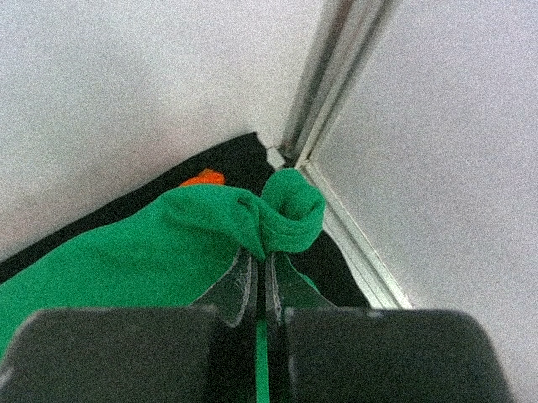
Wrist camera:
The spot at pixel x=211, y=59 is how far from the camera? 18.3 cm.
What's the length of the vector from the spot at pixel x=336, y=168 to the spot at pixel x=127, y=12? 23.8 cm.
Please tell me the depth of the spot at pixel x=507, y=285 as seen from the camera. 21.7 cm.
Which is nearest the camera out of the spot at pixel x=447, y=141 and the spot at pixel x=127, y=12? The spot at pixel x=127, y=12.
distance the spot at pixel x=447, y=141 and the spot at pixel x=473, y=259 9.1 cm.
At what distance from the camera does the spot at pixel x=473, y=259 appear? 23.2 cm.
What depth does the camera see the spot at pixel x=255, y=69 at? 21.5 cm.
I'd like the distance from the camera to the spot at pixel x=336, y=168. 33.0 cm.
